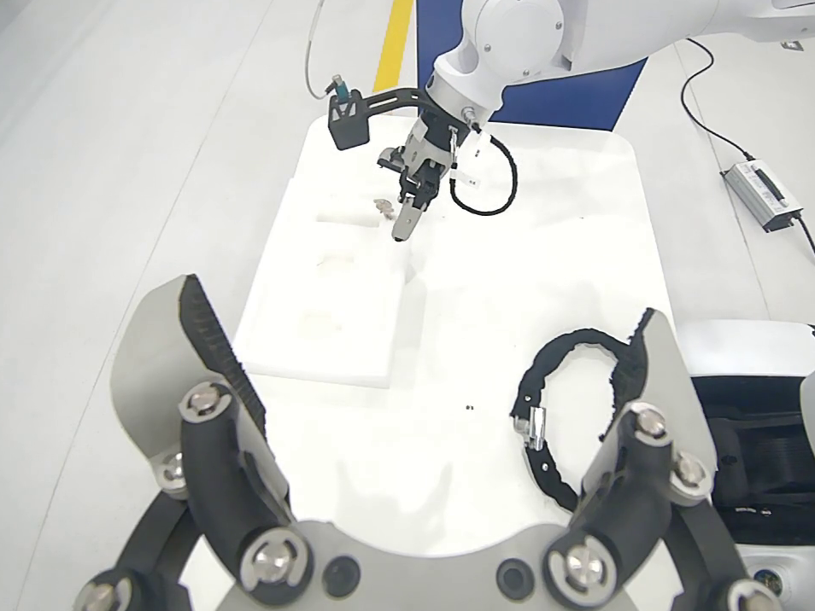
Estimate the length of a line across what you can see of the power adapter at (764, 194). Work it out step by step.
True size ~ 28.7 cm
Edges: (739, 163), (788, 225)
Size in pixels = sqrt((788 - 739)**2 + (225 - 163)**2) = 79 px
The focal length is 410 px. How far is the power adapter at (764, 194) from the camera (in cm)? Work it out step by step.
Depth = focal length * true size / size in pixels = 410 * 28.7 / 79 = 148.9 cm
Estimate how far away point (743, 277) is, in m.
1.34
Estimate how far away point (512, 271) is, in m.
0.61
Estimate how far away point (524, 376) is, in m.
0.52
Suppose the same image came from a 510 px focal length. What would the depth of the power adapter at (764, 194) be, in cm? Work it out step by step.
Depth = focal length * true size / size in pixels = 510 * 28.7 / 79 = 185.3 cm
